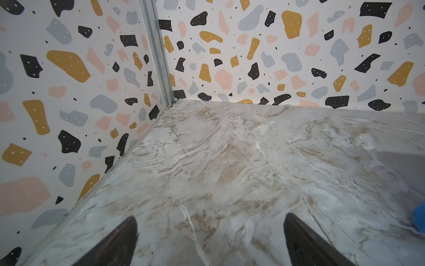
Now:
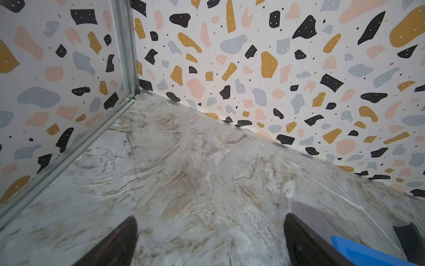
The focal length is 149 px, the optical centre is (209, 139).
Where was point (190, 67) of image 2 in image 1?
[215, 60]
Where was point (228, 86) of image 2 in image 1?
[255, 64]
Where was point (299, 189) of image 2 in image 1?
[380, 140]
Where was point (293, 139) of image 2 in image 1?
[347, 97]
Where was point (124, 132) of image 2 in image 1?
[169, 127]
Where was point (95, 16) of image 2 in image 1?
[136, 40]
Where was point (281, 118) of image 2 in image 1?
[324, 76]
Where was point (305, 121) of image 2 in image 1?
[356, 69]
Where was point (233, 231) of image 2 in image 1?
[307, 189]
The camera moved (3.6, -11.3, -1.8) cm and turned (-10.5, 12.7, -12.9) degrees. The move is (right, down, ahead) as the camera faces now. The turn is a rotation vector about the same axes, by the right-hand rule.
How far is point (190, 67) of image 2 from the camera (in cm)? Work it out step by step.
Match in image 1: (215, 60)
Lens distortion: small, but non-square pixels can throw off triangulation
Depth by eye ≈ 41.8 cm
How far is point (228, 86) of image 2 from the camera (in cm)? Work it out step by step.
Match in image 1: (255, 64)
Lens distortion: small, but non-square pixels can throw off triangulation
Depth by eye ≈ 43.0 cm
